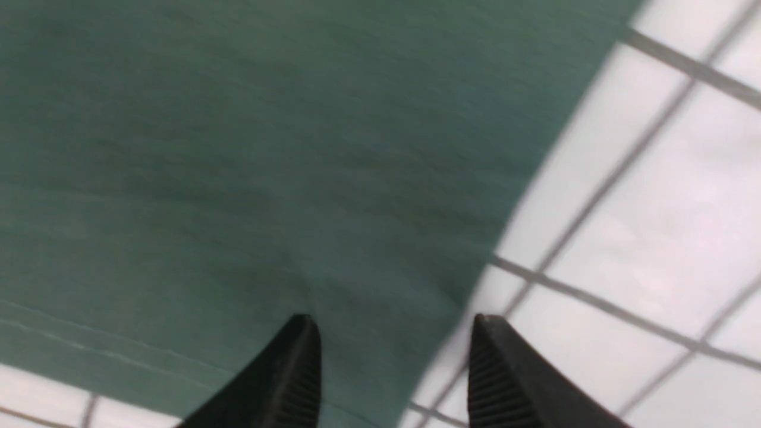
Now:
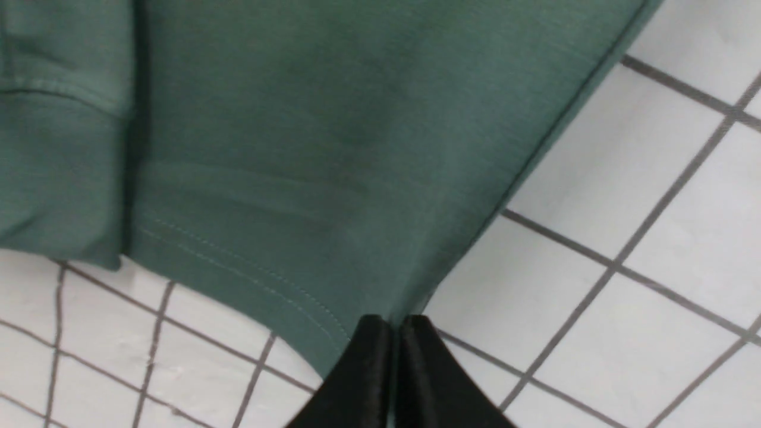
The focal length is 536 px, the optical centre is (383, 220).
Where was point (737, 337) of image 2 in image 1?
[685, 350]
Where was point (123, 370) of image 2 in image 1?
out of view
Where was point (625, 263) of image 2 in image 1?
[548, 273]
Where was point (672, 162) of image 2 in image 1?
[605, 142]
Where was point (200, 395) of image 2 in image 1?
out of view
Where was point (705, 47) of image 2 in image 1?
out of view
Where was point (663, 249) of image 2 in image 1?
[596, 253]
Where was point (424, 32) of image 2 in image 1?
out of view
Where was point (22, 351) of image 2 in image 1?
out of view
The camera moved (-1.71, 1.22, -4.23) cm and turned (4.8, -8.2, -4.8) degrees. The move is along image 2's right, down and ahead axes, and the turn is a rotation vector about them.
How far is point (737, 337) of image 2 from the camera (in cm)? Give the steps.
Match in image 1: (685, 350)
Lens distortion: small
Corrected for the turn = (685, 350) rotated by (-4.8, 8.2, 4.8) degrees = (790, 446)
Disparity in y = 446 - 337 = 109 px
Pixels from centre = 446 - 220 = 226 px
Depth = (focal length * move down - pixels from centre * move ahead) / disparity = (536 * 1.22 - 226 * (-4.23)) / 109 = (653.92 - (-955.98)) / 109 = 1609.9 / 109 = 14.8 cm
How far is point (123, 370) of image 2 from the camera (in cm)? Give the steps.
Match in image 1: out of view, so can't triangulate
Depth by eye ~ 21.6 cm
